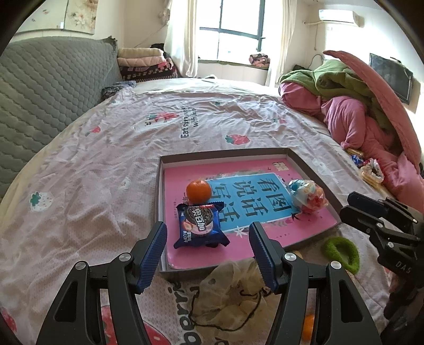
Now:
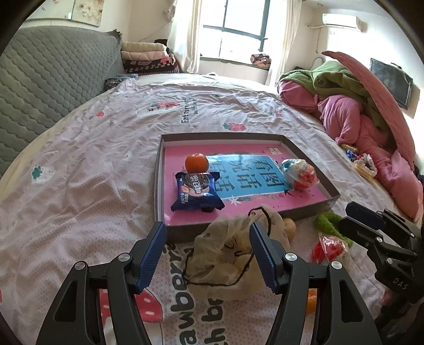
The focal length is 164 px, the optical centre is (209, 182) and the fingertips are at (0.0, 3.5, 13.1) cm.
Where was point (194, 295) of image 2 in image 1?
[201, 334]
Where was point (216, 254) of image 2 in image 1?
[222, 298]
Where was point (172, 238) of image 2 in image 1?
[177, 276]
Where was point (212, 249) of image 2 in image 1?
[218, 294]
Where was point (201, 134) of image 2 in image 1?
[202, 153]
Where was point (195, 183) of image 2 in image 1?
[198, 218]
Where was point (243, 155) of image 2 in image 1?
[248, 174]
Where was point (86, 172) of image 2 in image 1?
[84, 202]
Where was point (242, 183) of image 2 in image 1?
[248, 210]
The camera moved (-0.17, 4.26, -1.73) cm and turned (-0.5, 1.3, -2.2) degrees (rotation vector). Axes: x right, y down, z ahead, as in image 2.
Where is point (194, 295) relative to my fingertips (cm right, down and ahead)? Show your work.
Match in image 1: (201, 334)
Lens distortion: too large to triangulate
Depth: about 13.0 cm
Right of the camera: about -1.5 cm
Down from the camera: about 10.9 cm
From the fingertips = (right, down, depth) - fingertips = (-1.5, 10.9, 13.0) - (0.0, 3.5, 13.1) = (-1.5, 7.4, -0.1) cm
Between the fingers? no
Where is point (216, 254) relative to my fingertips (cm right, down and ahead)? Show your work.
Match in image 1: (222, 298)
Lens distortion: too large to triangulate
Depth: about 14.7 cm
Right of the camera: about 0.7 cm
Down from the camera: about 6.9 cm
From the fingertips = (right, down, depth) - fingertips = (0.7, 6.9, 14.7) - (0.0, 3.5, 13.1) = (0.7, 3.4, 1.6) cm
Between the fingers? no
